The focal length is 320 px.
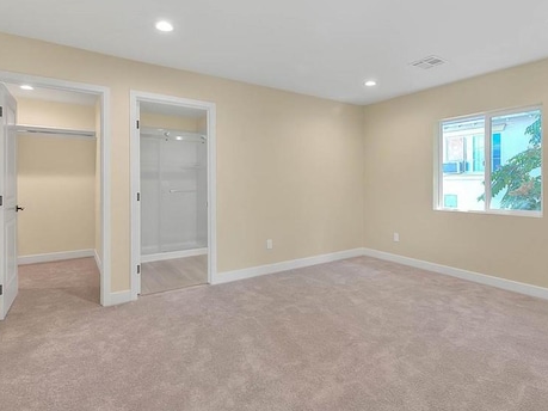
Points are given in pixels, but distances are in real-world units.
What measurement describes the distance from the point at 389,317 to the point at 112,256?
2761 millimetres

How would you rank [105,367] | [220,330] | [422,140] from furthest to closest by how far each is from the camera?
[422,140], [220,330], [105,367]

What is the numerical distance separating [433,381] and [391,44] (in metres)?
2.74

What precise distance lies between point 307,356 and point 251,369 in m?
0.41

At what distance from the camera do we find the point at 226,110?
4.00m

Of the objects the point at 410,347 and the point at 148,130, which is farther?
the point at 148,130

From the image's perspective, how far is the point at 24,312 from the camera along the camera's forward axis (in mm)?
3266

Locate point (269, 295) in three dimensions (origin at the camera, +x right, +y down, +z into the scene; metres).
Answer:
(-0.03, 0.97, 3.59)

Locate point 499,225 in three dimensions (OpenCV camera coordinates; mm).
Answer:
(2647, 225, 3630)

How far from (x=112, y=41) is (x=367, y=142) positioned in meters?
3.80

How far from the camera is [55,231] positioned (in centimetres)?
538

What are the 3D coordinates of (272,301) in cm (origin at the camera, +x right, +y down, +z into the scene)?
(0, 98, 341)

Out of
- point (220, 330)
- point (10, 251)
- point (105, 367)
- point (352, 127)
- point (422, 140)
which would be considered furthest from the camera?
point (352, 127)

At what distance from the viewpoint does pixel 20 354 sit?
2.50 metres

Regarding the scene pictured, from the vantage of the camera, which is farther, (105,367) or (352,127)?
(352,127)

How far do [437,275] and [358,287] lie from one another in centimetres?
123

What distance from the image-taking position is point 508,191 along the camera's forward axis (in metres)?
3.61

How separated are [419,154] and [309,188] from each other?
1.63m

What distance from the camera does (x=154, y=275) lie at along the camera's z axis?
4515 mm

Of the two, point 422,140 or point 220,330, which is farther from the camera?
point 422,140

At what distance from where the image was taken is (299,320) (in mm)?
2933

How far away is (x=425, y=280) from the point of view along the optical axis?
399 centimetres

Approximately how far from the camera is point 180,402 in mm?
1915
